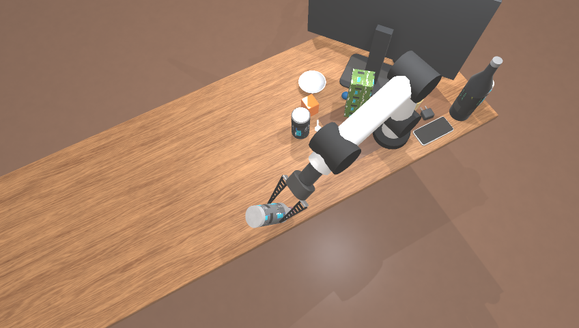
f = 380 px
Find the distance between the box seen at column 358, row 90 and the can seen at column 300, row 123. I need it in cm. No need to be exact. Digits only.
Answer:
22
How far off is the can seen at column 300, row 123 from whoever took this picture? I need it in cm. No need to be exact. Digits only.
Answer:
130
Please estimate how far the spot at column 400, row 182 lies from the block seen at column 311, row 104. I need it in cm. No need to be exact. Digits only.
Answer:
107
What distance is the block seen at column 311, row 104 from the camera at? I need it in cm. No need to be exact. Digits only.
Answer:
140
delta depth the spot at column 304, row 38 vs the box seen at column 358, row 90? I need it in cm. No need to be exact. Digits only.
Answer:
141
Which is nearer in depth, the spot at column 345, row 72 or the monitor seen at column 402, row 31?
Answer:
monitor seen at column 402, row 31
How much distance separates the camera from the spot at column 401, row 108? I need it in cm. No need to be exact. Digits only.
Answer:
118
